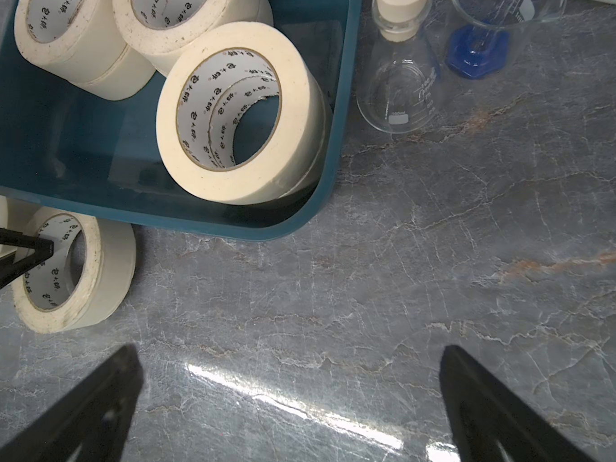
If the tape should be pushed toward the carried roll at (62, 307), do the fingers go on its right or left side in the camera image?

Right.

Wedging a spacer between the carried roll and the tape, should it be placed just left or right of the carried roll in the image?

Right.

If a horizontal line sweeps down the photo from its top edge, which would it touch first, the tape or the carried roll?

The tape.

